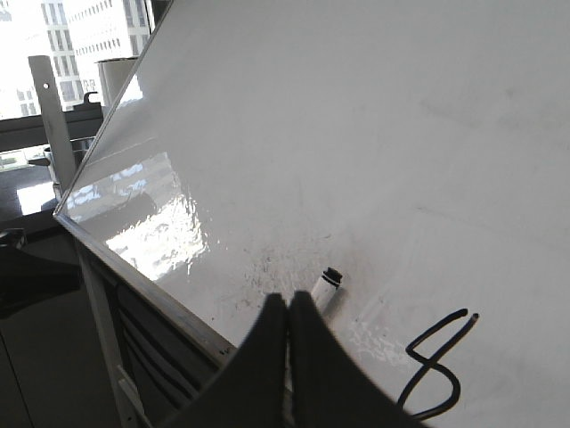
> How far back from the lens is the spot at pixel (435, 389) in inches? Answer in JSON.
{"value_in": 10.4}
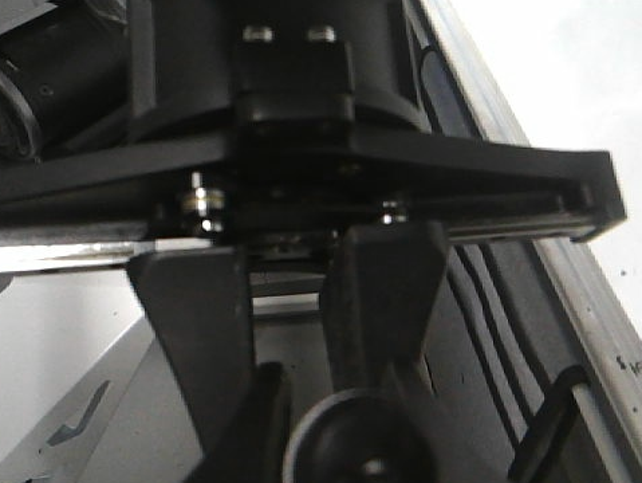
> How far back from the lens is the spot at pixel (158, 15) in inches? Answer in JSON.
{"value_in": 5.7}
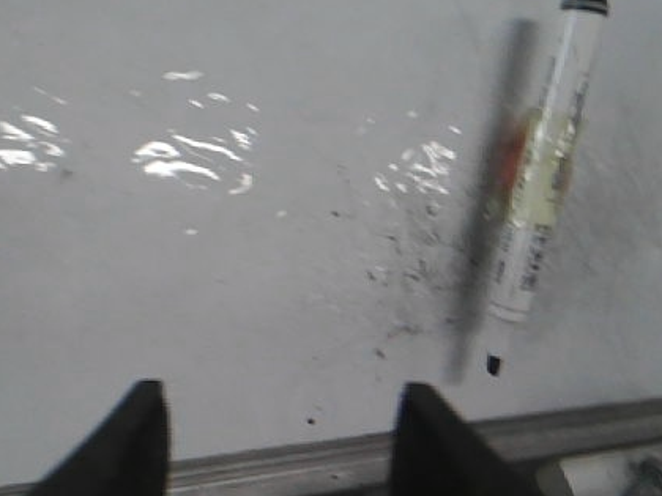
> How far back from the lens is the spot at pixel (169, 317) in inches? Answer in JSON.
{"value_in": 9.4}
